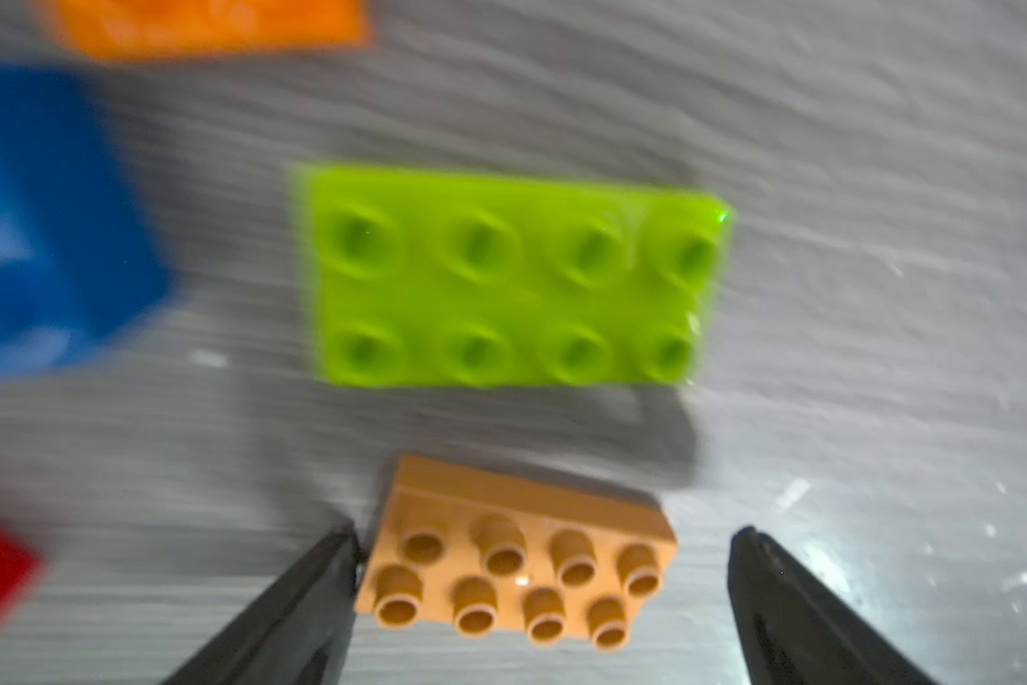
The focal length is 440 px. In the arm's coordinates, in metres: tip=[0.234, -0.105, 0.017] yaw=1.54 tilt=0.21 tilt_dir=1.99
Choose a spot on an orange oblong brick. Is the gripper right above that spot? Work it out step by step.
Orange oblong brick: at (553, 561)
Where the gripper would land: (535, 562)
Gap right in the picture: about 0.004 m
Gap up in the picture: about 0.001 m
Picture right, in the arm's axes = (cos(yaw), sin(yaw)) = (cos(1.54), sin(1.54)) = (0.031, 1.000)
Picture up, in the arm's axes = (-sin(yaw), cos(yaw)) = (-1.000, 0.031)
Move = gap right * picture right + gap up * picture up = 0.004 * (0.031, 1.000) + 0.001 * (-1.000, 0.031) = (-0.001, 0.004) m
Target = tip + move = (0.234, -0.105) + (-0.001, 0.004) = (0.233, -0.101) m
Distance to move = sqrt((-0.001)^2 + 0.004^2) = 0.004 m
Lined up (within 0.02 m)? 0.004 < 0.02, so yes
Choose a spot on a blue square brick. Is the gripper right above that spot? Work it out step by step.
Blue square brick: at (24, 260)
Where the gripper would land: (535, 562)
Gap right in the picture: about -0.058 m
Gap up in the picture: about 0.069 m
Picture right, in the arm's axes = (cos(yaw), sin(yaw)) = (cos(1.54), sin(1.54)) = (0.031, 1.000)
Picture up, in the arm's axes = (-sin(yaw), cos(yaw)) = (-1.000, 0.031)
Move = gap right * picture right + gap up * picture up = -0.058 * (0.031, 1.000) + 0.069 * (-1.000, 0.031) = (-0.071, -0.056) m
Target = tip + move = (0.234, -0.105) + (-0.071, -0.056) = (0.163, -0.161) m
Distance to move = sqrt((-0.071)^2 + (-0.056)^2) = 0.090 m
Lined up (within 0.02 m)? 0.090 >= 0.02, so no
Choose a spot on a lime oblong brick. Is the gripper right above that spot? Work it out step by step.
Lime oblong brick: at (469, 280)
Where the gripper would land: (535, 562)
Gap right in the picture: about -0.011 m
Gap up in the picture: about 0.063 m
Picture right, in the arm's axes = (cos(yaw), sin(yaw)) = (cos(1.54), sin(1.54)) = (0.031, 1.000)
Picture up, in the arm's axes = (-sin(yaw), cos(yaw)) = (-1.000, 0.031)
Move = gap right * picture right + gap up * picture up = -0.011 * (0.031, 1.000) + 0.063 * (-1.000, 0.031) = (-0.063, -0.009) m
Target = tip + move = (0.234, -0.105) + (-0.063, -0.009) = (0.171, -0.114) m
Distance to move = sqrt((-0.063)^2 + (-0.009)^2) = 0.064 m
Lined up (within 0.02 m)? 0.064 >= 0.02, so no
